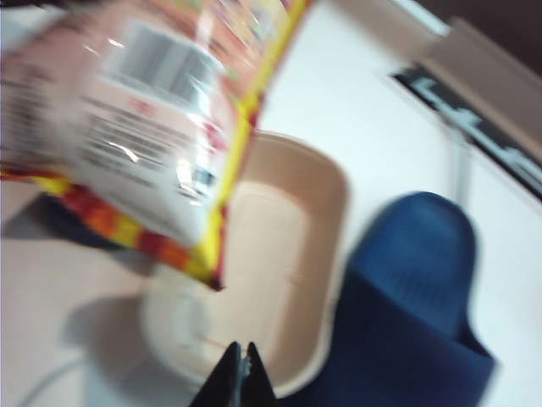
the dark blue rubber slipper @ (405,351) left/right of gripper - right
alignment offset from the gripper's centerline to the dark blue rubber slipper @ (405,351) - right 7.8 cm, down 9.9 cm
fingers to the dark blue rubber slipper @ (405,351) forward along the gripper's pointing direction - 7.8 cm
